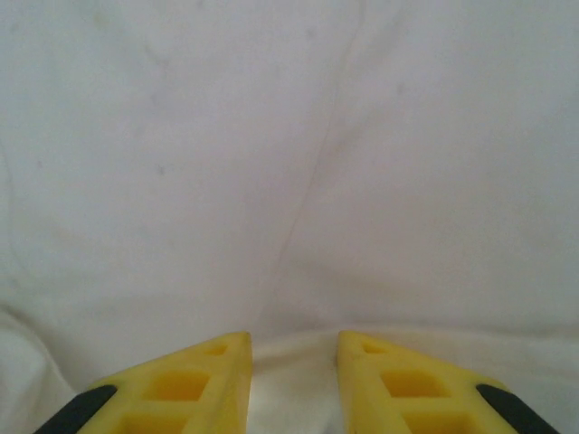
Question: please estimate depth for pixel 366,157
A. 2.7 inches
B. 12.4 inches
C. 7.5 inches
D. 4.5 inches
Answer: D

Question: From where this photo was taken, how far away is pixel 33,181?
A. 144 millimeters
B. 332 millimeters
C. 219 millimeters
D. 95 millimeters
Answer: A

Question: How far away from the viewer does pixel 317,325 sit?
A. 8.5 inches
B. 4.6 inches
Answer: B

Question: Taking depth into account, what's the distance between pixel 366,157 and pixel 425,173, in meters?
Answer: 0.019 meters

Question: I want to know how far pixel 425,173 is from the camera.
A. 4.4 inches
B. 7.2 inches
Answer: A

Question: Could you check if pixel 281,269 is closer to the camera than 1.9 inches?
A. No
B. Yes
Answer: A

